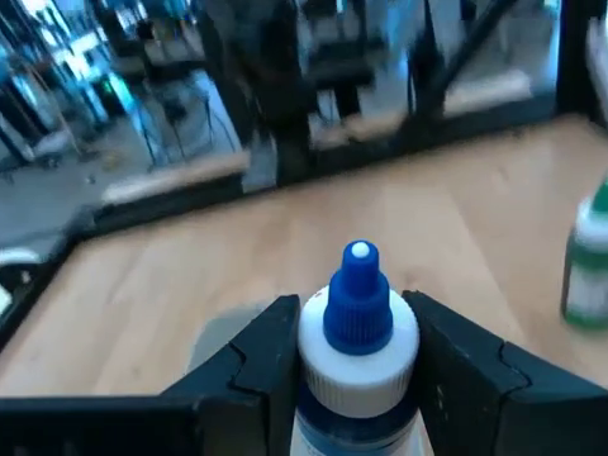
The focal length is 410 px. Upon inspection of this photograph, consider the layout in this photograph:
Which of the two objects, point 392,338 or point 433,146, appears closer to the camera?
point 392,338

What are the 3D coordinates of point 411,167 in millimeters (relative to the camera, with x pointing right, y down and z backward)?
(138, -77, -528)

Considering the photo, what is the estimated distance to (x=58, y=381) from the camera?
411 millimetres

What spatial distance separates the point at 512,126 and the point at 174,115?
2.980m

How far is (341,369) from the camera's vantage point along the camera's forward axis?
83mm

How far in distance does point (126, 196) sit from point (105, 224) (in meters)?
0.074

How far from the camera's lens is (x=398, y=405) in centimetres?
8.7

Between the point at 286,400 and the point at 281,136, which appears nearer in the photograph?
the point at 286,400

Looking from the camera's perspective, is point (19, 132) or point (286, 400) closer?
point (286, 400)

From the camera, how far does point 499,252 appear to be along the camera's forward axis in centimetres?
36.9

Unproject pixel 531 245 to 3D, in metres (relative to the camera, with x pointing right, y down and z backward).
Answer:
(0.204, 0.015, -0.364)

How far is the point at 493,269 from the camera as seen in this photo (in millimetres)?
356

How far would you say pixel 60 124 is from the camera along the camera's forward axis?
398.6 centimetres

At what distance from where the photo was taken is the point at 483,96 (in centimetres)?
59.0

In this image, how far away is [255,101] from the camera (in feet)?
1.658

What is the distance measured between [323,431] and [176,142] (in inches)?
127.62

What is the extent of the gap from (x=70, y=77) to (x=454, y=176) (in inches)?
176.41

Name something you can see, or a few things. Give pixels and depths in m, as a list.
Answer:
- blue-capped bottle (354, 332): 0.081 m
